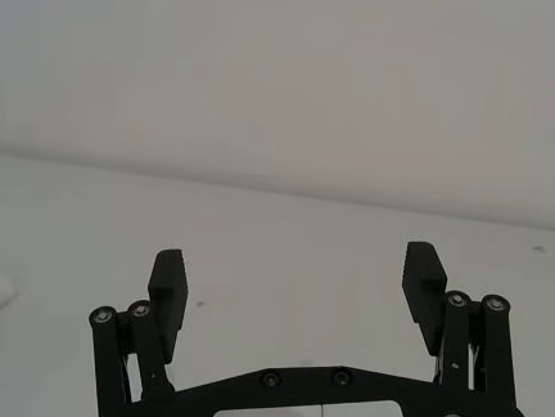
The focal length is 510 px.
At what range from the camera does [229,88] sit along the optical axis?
0.431 meters

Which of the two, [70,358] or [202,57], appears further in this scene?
[202,57]

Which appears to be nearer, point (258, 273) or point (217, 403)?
point (217, 403)

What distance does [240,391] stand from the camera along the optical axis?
0.378ft

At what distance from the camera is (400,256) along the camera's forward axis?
395 mm

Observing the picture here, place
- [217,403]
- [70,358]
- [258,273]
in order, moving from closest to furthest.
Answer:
[217,403]
[70,358]
[258,273]

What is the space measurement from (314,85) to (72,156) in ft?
0.833

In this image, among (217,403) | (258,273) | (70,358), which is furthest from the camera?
(258,273)

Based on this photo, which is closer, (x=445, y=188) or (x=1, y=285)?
(x=1, y=285)

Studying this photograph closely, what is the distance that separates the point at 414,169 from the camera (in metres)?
0.443

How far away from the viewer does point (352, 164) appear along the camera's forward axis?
1.474 ft

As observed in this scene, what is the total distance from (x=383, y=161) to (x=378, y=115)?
0.144 feet

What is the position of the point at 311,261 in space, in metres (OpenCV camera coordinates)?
(0.026, 0.040, 0.385)

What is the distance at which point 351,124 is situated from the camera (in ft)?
1.409

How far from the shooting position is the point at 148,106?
0.455 metres

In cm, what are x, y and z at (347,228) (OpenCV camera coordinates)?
(5.8, 1.7, 42.3)

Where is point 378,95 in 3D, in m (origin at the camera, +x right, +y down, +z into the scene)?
(0.082, -0.092, 0.411)

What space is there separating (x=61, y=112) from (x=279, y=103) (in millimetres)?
212

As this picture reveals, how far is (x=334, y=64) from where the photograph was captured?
404 mm

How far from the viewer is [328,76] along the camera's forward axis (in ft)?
1.347

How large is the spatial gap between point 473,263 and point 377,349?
0.407 ft

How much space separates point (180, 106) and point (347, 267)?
0.206m
